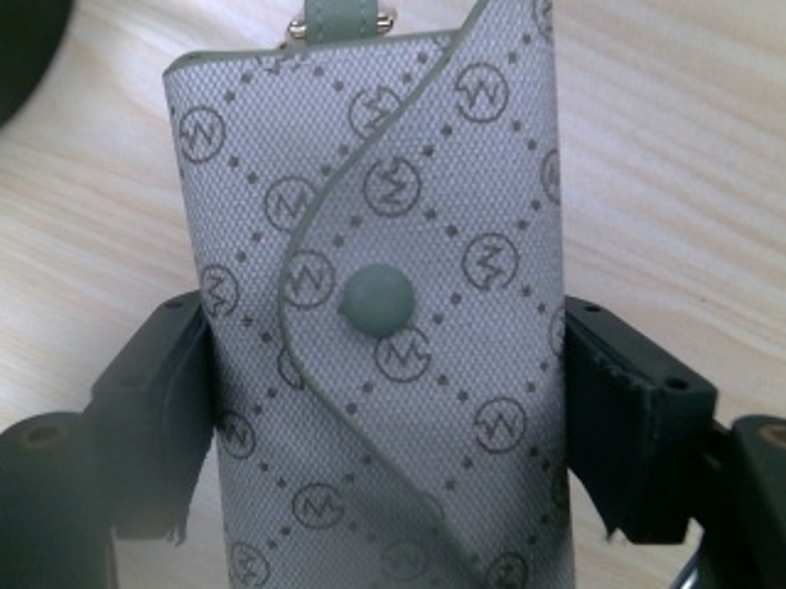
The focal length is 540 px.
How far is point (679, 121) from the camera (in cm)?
15.1
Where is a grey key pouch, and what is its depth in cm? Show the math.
Pixel: (386, 305)
Edge pixels: (205, 303), (561, 290)
Apparent size = sqrt((561 - 205)**2 + (303 - 290)**2) = 356 px
Actual size ~ 5.2 cm
Distance from the camera = focal length * actual size / apparent size = 540 * 5.2 / 356 = 7.9 cm
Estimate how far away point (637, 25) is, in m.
0.147
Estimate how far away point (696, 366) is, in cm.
16.4
